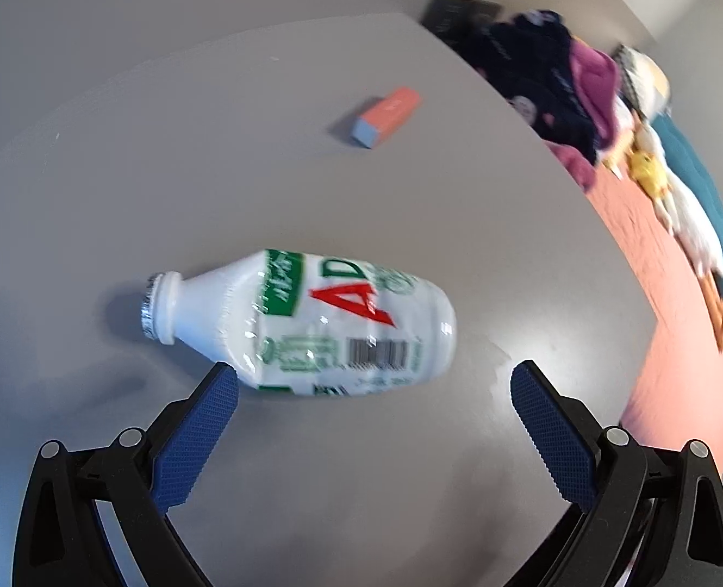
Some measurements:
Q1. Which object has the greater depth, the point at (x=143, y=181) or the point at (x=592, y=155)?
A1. point at (x=592, y=155)

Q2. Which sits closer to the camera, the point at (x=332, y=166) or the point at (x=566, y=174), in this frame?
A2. point at (x=332, y=166)

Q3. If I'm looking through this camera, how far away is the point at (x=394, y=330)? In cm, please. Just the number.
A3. 14.5

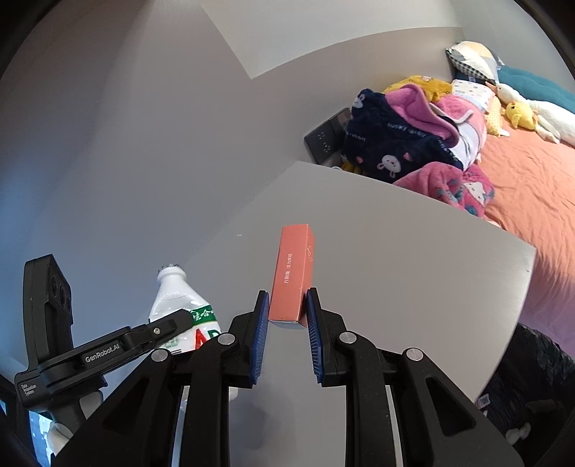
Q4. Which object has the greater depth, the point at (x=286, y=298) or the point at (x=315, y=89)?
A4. point at (x=315, y=89)

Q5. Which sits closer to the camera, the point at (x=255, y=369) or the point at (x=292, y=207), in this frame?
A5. point at (x=255, y=369)

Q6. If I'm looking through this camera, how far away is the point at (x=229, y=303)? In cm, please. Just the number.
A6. 31.8

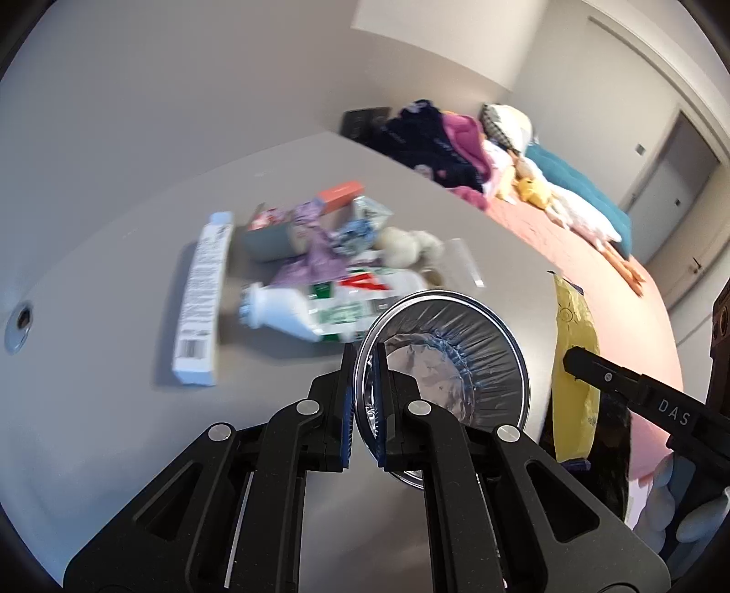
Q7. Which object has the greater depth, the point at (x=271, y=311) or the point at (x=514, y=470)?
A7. point at (x=271, y=311)

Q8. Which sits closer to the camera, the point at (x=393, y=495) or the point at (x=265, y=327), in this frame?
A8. point at (x=393, y=495)

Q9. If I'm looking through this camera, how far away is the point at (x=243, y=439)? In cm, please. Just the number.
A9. 6.7

